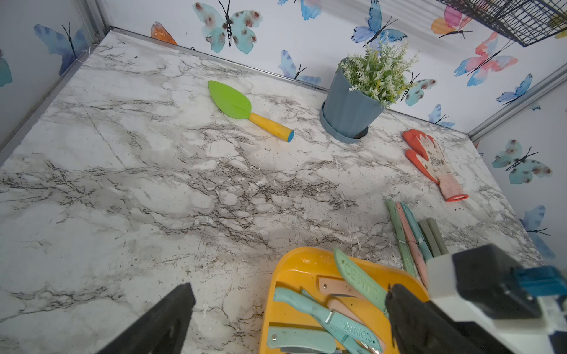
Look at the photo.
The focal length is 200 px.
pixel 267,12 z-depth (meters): 0.46
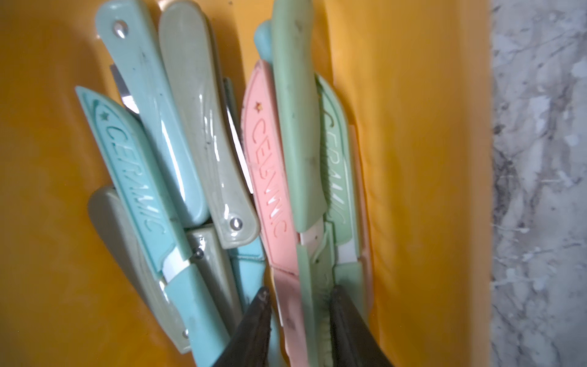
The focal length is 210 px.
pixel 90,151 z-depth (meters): 0.10
